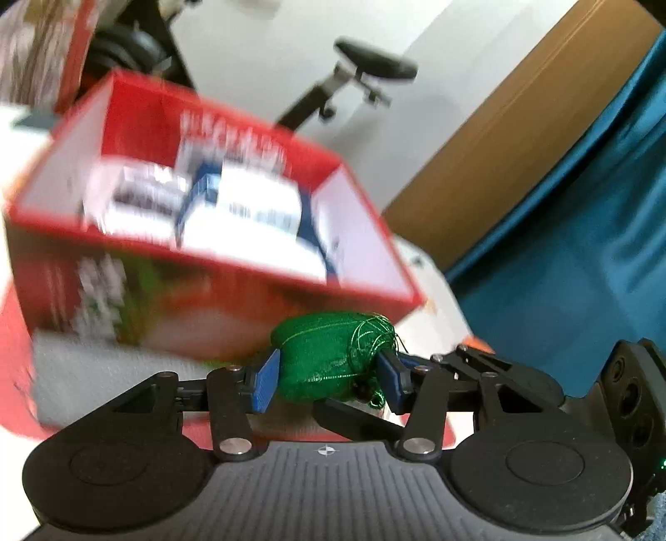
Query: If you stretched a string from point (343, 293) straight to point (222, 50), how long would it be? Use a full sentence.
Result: The direct distance between point (343, 293) and point (222, 50) works out to 103.8 cm.
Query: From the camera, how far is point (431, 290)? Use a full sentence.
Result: Point (431, 290) has a depth from the camera of 58.2 cm.
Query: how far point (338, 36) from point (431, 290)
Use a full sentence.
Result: From point (338, 36) to point (431, 290) it is 91.7 cm.
